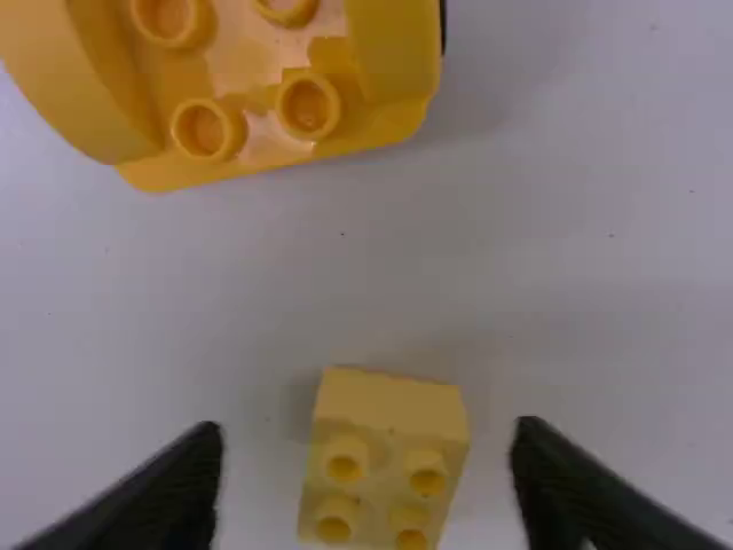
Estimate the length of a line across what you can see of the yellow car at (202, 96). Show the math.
Physical size ≈ 5.3 cm
Edges: (25, 96), (432, 96)
Apparent size = 432 - 25 = 407 px
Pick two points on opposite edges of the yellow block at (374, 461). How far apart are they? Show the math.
Physical size ≈ 3.1 cm
Edges: (308, 452), (462, 474)
Apparent size = sqrt((462 - 308)^2 + (474 - 452)^2) = 156 px
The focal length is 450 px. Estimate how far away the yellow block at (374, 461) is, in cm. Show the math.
Depth = focal length * physical size / apparent size = 450 * 3.1 / 156 = 8.9 cm
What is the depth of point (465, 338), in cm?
10.3
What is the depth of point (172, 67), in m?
0.063
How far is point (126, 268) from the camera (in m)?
0.099
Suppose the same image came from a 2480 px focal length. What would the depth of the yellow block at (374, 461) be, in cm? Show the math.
Depth = focal length * physical size / apparent size = 2480 * 3.1 / 156 = 49.3 cm
